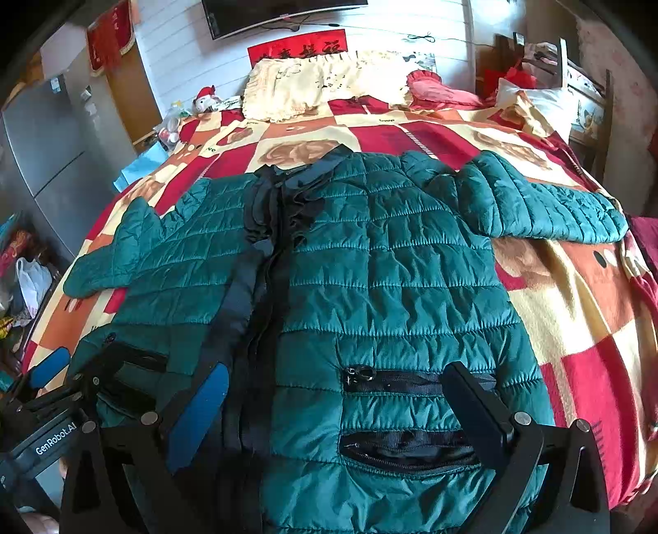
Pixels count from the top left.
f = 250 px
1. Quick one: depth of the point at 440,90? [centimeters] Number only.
72.0
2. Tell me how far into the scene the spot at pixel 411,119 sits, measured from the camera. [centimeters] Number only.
72.0
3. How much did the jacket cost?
The photo doesn't show what the jacket cost, so I can't tell.
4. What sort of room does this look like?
It looks like a bedroom, with a bed filling most of the view.
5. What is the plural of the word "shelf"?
Shelves
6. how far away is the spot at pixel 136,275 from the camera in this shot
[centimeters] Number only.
28.1
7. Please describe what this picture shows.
A dark green quilted jacket is spread out on a bed with a colourful patterned cover, with black gripper parts in the foreground and pillows at the far end.
